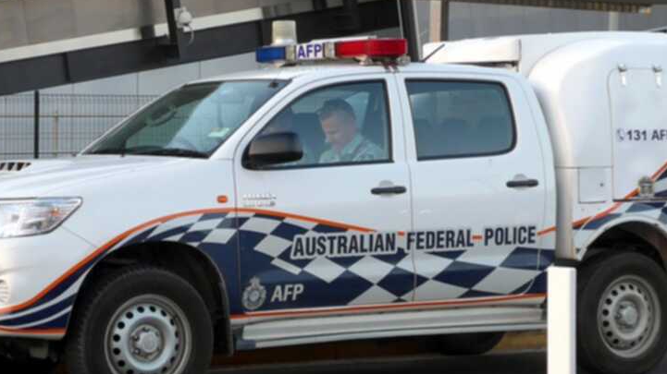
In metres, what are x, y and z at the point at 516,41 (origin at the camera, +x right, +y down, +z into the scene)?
(1.22, -0.97, 10.25)

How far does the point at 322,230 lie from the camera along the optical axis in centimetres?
871

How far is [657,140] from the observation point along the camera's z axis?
9.94m

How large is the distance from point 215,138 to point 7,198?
1.28 metres

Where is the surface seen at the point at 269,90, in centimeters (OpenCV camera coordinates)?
(-37, -57, 900)

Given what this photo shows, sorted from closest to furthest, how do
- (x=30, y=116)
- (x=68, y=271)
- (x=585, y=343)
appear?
(x=68, y=271) → (x=585, y=343) → (x=30, y=116)

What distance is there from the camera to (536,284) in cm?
947

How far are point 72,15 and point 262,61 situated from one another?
1530 centimetres

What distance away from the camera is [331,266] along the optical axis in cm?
875

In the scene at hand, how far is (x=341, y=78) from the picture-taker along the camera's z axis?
9.12 meters

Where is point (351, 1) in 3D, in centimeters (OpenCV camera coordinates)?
(31, -330, 2729)

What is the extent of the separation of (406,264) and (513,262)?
2.49 ft

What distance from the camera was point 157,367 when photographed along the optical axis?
8.32 m

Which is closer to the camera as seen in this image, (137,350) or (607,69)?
(137,350)

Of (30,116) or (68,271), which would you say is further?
(30,116)

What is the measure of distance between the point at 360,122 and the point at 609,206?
1769 millimetres

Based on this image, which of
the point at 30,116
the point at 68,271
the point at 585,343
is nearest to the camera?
the point at 68,271

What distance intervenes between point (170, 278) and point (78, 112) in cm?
1808

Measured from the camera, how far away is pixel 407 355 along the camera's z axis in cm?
1096

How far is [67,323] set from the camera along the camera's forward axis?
26.5 feet

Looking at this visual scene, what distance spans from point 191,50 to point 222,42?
0.67 metres

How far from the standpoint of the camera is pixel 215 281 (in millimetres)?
8632

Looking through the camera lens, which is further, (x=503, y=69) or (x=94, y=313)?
(x=503, y=69)
